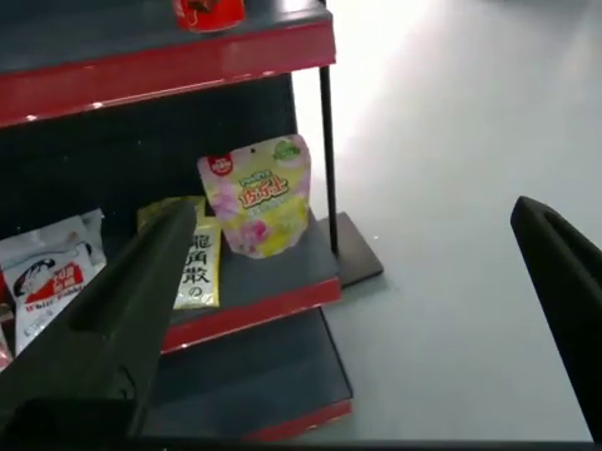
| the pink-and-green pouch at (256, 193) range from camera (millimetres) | 664 |
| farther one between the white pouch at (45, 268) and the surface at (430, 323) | surface at (430, 323) |
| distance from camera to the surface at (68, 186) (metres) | 0.788 |
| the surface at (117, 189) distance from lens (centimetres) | 82.0 |
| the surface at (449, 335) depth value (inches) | 47.2 |
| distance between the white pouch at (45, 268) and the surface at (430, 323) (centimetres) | 99.6 |
